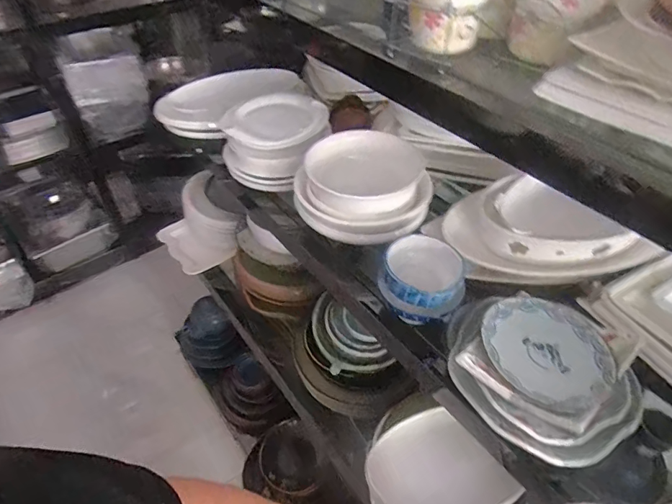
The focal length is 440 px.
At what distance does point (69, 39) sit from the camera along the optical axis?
163.0cm

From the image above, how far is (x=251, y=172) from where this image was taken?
0.91m

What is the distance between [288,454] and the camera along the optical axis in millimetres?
1352

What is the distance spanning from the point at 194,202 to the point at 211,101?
320 mm

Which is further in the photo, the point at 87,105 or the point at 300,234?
the point at 87,105

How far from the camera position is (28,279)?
1.90 meters

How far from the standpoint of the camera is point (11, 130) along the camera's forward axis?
1.62 m

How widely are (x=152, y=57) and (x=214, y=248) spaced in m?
1.19

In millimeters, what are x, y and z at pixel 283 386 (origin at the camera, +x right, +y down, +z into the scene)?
(-174, 443, 1449)

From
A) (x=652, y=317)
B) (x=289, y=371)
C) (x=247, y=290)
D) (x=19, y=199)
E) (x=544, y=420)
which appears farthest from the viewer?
(x=19, y=199)

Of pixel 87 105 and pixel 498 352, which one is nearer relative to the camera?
pixel 498 352

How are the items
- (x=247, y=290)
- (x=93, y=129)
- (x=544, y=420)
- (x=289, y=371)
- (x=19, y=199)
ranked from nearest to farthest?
(x=544, y=420), (x=247, y=290), (x=289, y=371), (x=93, y=129), (x=19, y=199)

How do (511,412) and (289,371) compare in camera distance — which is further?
(289,371)

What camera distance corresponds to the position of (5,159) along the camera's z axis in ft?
5.60

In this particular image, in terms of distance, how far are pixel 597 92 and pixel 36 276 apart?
2.38 m

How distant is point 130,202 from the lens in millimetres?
2273

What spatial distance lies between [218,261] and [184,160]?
1136 mm

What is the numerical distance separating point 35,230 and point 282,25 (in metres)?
1.46

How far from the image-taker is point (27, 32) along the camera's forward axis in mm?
1599

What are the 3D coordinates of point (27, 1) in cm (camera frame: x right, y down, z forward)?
(-118.6, -96.3, 168.4)

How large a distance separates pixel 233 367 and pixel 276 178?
2.955ft

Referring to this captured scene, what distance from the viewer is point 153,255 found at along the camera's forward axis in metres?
2.23

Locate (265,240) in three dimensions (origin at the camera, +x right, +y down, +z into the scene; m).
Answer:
(-0.169, -0.028, 1.049)
